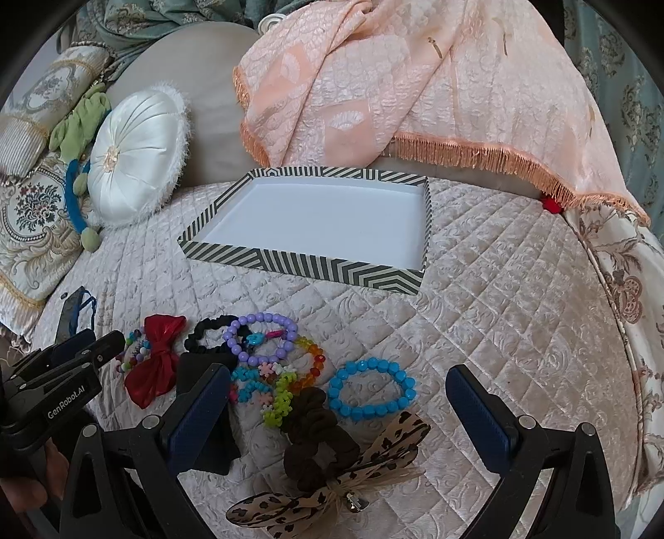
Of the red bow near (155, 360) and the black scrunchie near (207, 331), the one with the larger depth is the black scrunchie.
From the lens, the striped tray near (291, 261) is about 274 mm away.
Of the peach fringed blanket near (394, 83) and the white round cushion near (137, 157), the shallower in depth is the peach fringed blanket.
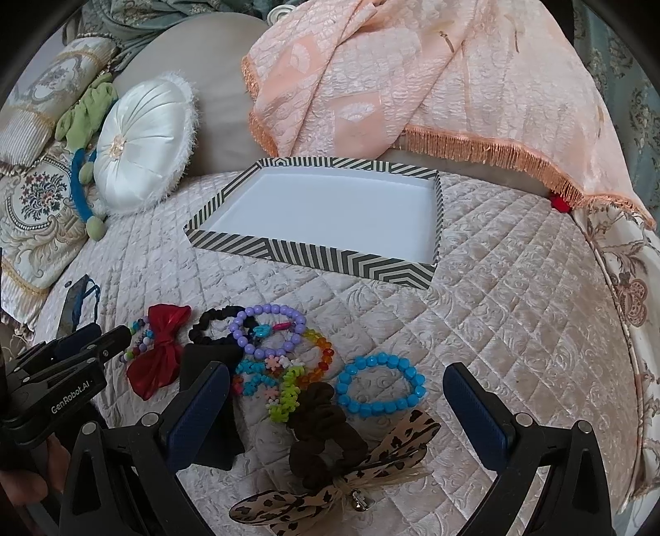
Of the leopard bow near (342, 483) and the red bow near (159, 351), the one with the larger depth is the red bow.
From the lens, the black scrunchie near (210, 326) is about 245 mm away.
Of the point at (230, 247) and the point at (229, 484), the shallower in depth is the point at (229, 484).
